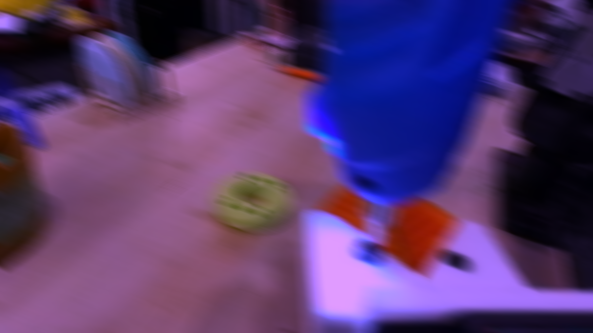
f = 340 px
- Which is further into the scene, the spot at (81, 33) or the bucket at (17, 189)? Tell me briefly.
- The more distant is the spot at (81, 33).
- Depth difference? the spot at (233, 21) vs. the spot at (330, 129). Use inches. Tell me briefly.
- Looks like 123.1 inches.
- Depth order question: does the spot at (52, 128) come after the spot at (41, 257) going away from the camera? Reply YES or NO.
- YES
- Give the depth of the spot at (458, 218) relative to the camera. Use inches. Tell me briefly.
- It's about 16.7 inches away.
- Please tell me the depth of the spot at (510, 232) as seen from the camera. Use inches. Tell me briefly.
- Approximately 16.1 inches.
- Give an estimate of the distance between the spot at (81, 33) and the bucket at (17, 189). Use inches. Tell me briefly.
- Roughly 52.7 inches.
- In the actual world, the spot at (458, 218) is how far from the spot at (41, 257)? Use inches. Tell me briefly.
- Roughly 18.3 inches.
